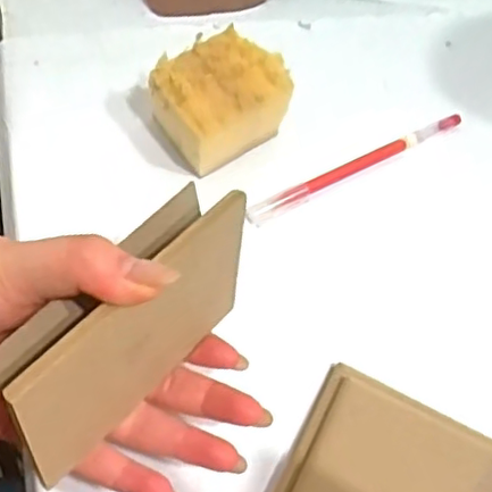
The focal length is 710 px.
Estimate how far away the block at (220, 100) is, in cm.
41.4
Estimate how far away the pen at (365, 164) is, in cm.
40.9
